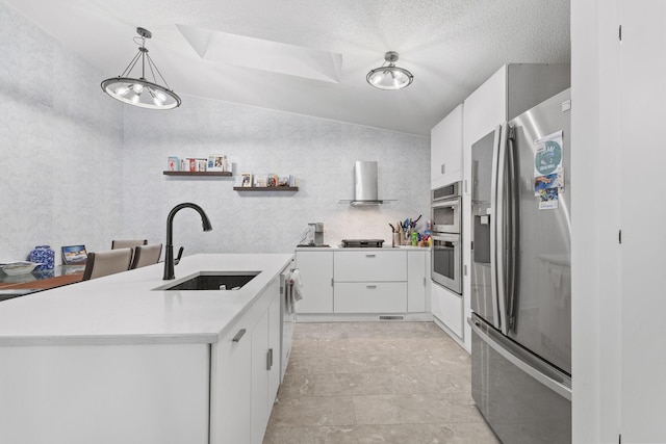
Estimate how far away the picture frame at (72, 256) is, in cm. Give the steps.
Endpoints: (61, 255), (87, 255)
True size ≈ 28.7 cm
Size in pixels = 87 - 61 = 26 px
Focal length ≈ 310 px
Distance = focal length × true size / size in pixels = 310 × 28.7 / 26 = 342.2 cm
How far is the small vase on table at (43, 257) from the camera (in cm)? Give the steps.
Endpoints: (28, 257), (54, 257)
True size ≈ 25.9 cm
Size in pixels = 54 - 28 = 26 px
Distance = focal length × true size / size in pixels = 310 × 25.9 / 26 = 308.8 cm
